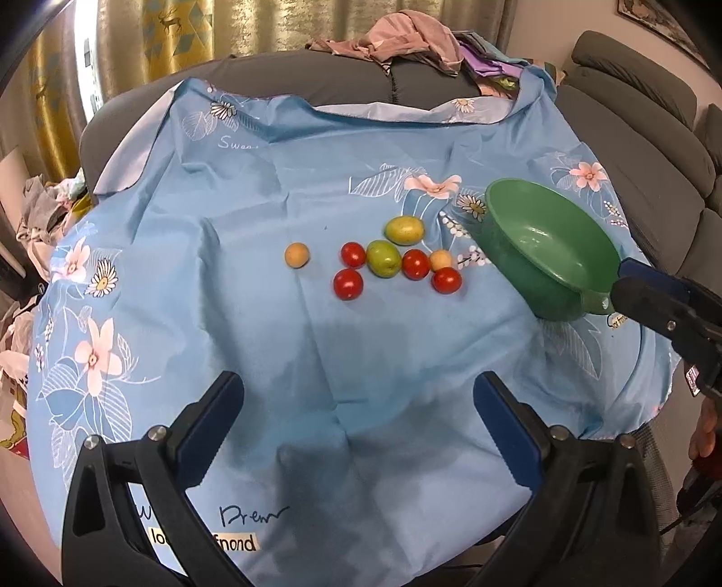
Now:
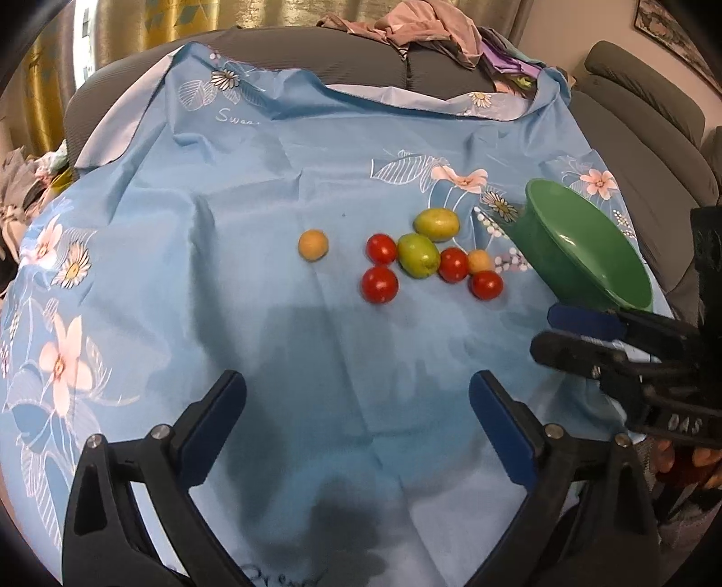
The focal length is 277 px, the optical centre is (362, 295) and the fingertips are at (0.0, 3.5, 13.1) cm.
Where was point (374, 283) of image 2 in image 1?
[342, 284]
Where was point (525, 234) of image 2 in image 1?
[489, 232]
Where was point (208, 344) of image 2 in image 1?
[213, 335]
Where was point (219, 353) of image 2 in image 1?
[222, 342]
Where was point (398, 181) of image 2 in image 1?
[374, 194]
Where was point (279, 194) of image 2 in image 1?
[270, 214]
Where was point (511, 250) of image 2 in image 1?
[470, 248]
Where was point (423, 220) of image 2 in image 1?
[391, 228]
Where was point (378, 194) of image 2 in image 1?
[356, 207]
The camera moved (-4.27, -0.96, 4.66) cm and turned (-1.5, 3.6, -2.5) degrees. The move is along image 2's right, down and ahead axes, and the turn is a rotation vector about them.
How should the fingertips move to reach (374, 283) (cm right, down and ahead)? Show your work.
In image 1: (342, 284)
Lens distortion: small
Without the rotation = (342, 284) rotated by (1.5, -3.6, 2.5) degrees = (325, 275)
Parallax in x = 325 - 374 = -49 px
Pixels from centre = 325 - 362 = -37 px
Depth = (focal length · move right - pixels from centre · move ahead) / parallax = (277 · (-4.27) - (-37) · 4.66) / (-49) = (-1182.79 - (-172.42)) / (-49) = -1010.37 / (-49) = 20.6 cm
Right of the camera = (x - centre x) · depth / focal length = (374 - 362) · 20.6 / 277 = 0.9 cm
Down from the camera = (y - centre y) · depth / focal length = (283 - 295) · 20.6 / 277 = -0.9 cm
Offset = (right, down, depth) - fingertips = (0.9, -0.9, 20.6) - (0.0, 3.5, 13.1) = (0.9, -4.4, 7.5) cm
Is that point where the fingertips would close? no
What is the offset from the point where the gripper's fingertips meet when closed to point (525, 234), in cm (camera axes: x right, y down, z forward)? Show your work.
In image 1: (489, 232)
Lens distortion: too large to triangulate
Depth ≈ 24.5 cm
Right of the camera ≈ 16.9 cm
Down from the camera ≈ -6.2 cm
Offset = (right, down, depth) - fingertips = (16.9, -6.2, 24.5) - (0.0, 3.5, 13.1) = (16.9, -9.7, 11.4) cm
Is that point where the fingertips would close? no
